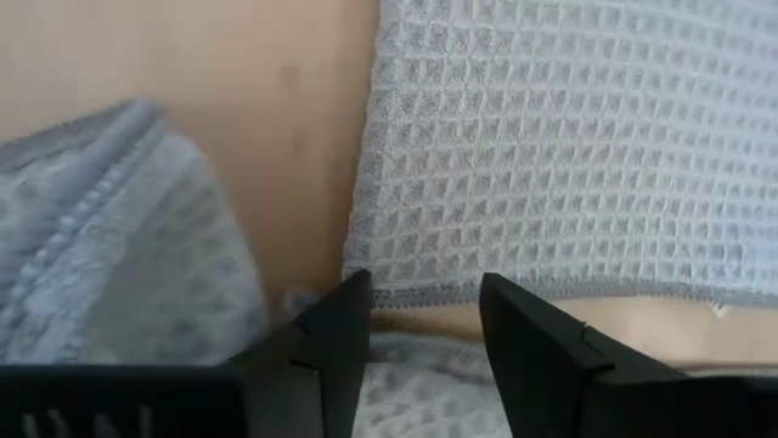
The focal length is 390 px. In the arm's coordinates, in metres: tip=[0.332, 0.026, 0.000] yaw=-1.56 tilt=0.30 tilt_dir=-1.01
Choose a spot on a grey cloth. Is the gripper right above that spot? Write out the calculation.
Grey cloth: pixel (130, 281)
Spot straight below the gripper: (423, 286)
Error right in the picture ≈ -0.072 m
Error up in the picture ≈ 0.010 m
Picture right, in the arm's axes = (cos(yaw), sin(yaw)) = (cos(-1.56), sin(-1.56)) = (0.011, -1.000)
Picture up, in the arm's axes = (-sin(yaw), cos(yaw)) = (1.000, 0.011)
Move = error right × picture right + error up × picture up = -0.072 × (0.011, -1.000) + 0.010 × (1.000, 0.011) = (0.009, 0.072) m
New position = tip + move = (0.332, 0.026) + (0.009, 0.072) = (0.341, 0.098) m
Length of the move = √(0.009² + 0.072²) = 0.073 m
Lined up (within 0.02 m)? 0.073 ≥ 0.02, so no
